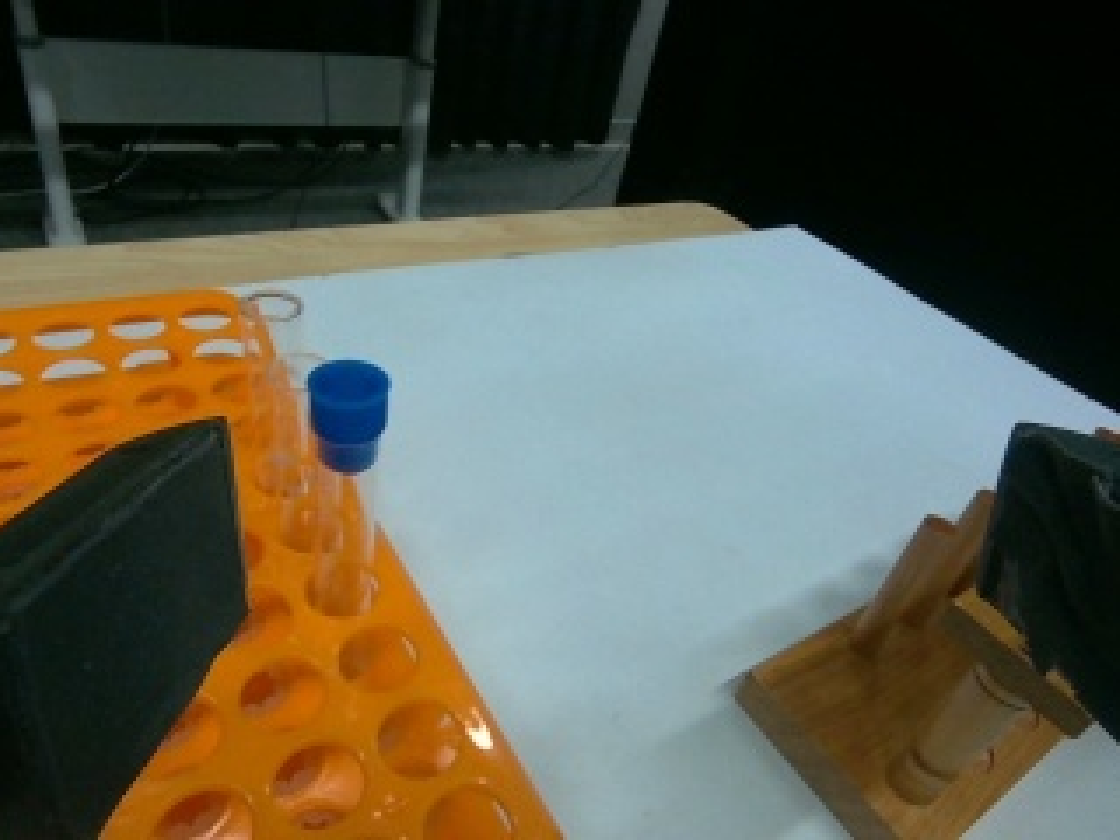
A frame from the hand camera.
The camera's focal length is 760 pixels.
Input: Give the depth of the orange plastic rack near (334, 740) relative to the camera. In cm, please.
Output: roughly 16 centimeters
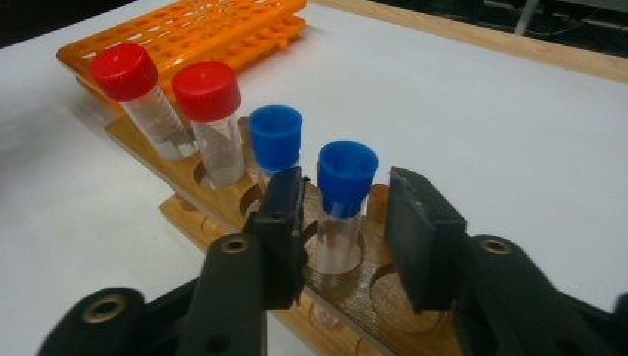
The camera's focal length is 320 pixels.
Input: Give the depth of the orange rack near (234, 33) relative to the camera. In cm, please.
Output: roughly 32 centimeters
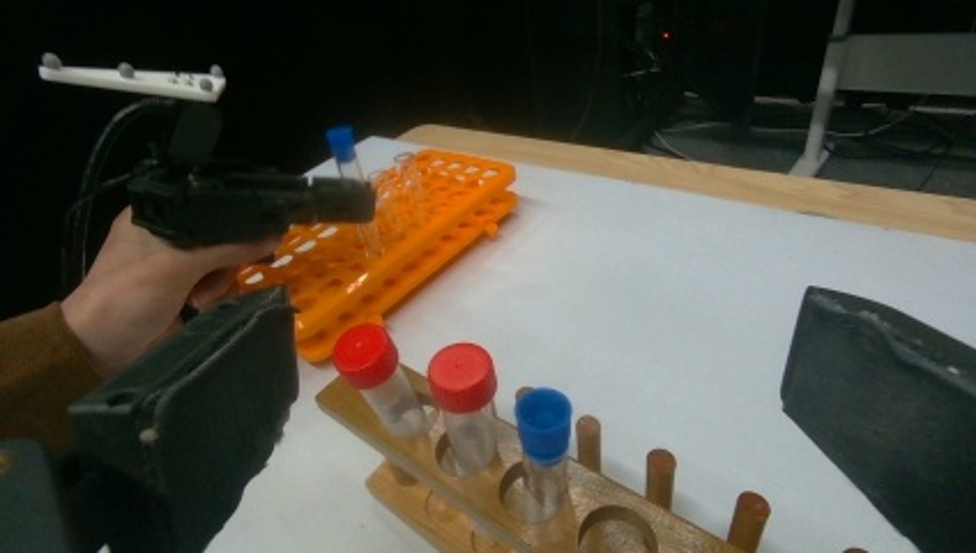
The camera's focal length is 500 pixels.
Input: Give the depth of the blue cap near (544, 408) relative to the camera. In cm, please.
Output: roughly 15 centimeters
